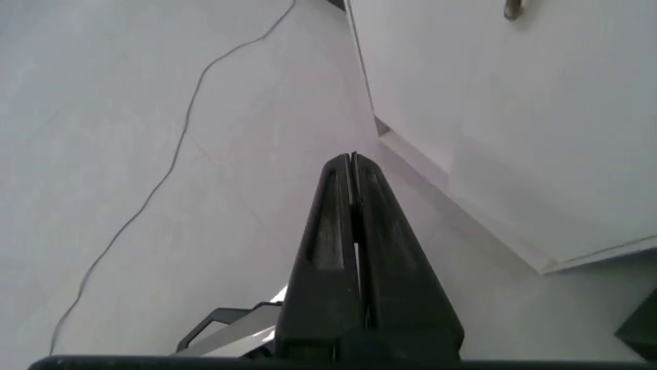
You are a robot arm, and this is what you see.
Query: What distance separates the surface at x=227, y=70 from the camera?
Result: 1127 mm.
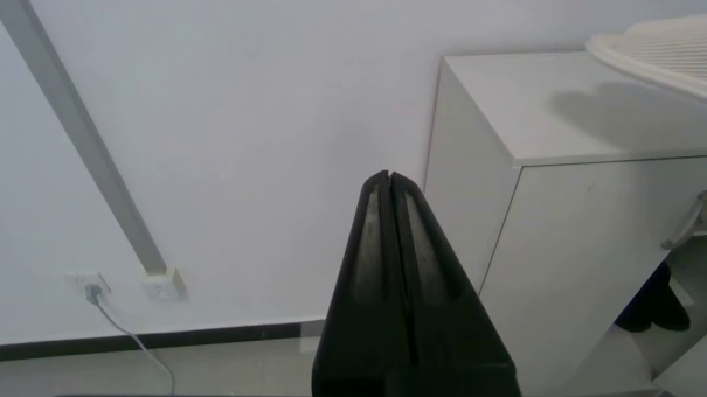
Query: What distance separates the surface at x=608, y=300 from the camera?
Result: 503 mm.
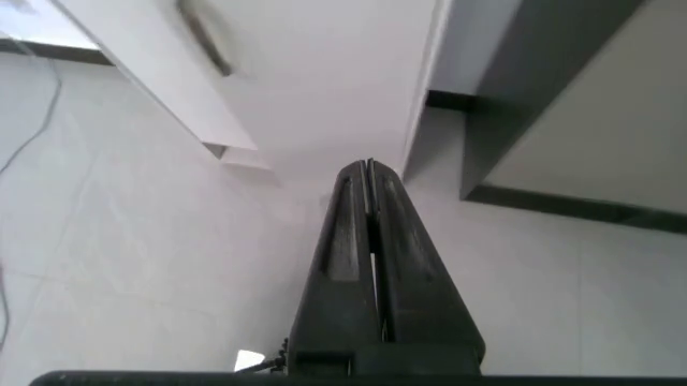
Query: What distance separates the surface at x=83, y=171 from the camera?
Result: 989 mm.
